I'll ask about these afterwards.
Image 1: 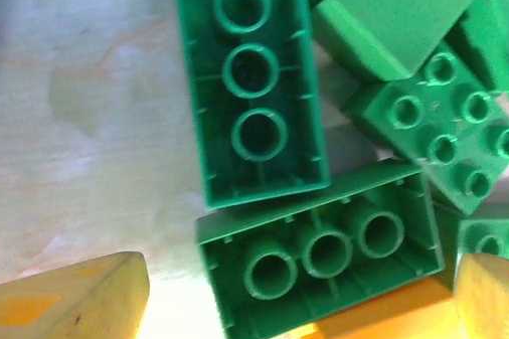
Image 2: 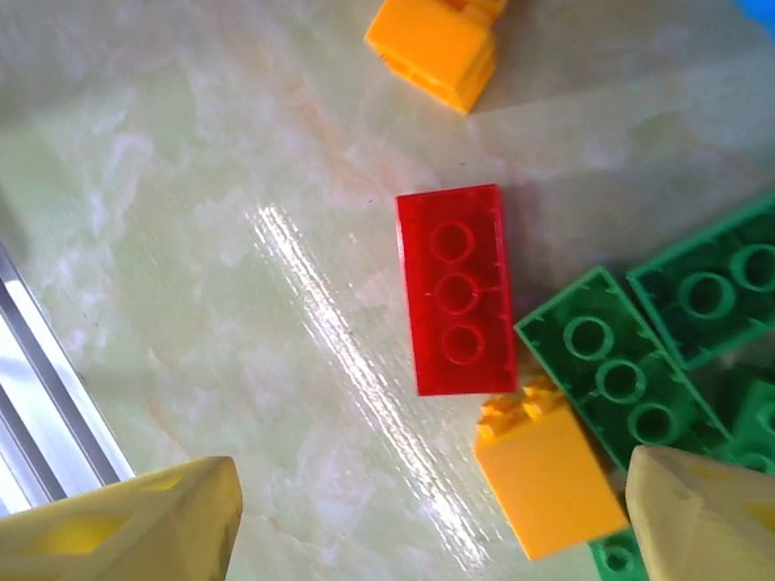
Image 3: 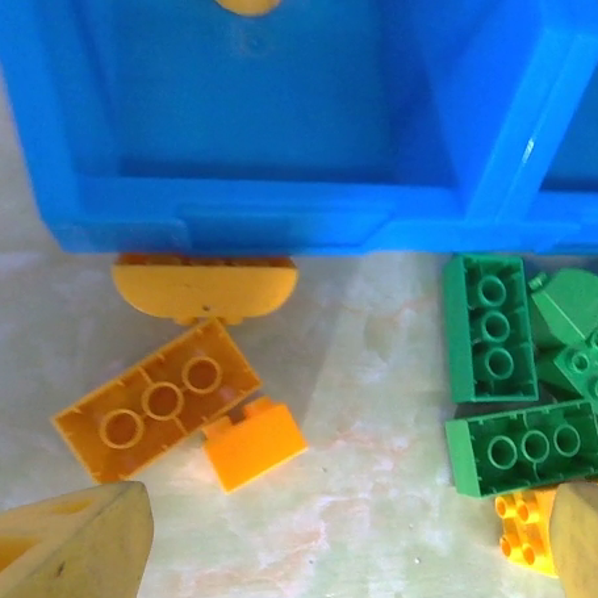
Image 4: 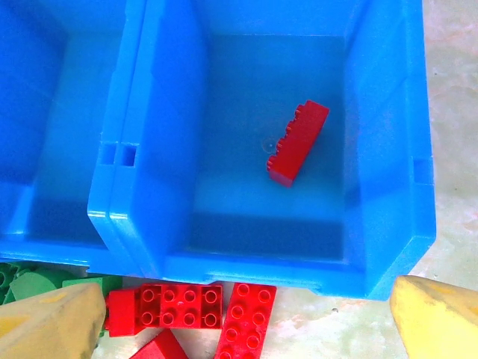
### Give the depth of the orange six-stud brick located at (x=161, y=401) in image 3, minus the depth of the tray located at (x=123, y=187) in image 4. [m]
0.038 m.

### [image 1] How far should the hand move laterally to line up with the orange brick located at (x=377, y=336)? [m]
Right 0.020 m.

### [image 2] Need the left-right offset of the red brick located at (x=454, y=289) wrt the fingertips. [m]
Right 0.008 m.

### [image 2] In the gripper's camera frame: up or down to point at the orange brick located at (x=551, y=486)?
Down.

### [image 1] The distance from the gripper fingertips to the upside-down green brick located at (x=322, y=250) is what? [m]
0.018 m.

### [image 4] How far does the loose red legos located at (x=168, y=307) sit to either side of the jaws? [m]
Left 0.057 m.

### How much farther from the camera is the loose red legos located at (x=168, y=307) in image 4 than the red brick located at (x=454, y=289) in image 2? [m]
0.058 m.

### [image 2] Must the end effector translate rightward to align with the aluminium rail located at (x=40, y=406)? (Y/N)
N.

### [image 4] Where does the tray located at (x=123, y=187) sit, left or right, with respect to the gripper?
Left.

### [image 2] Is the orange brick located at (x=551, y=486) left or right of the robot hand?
Right.

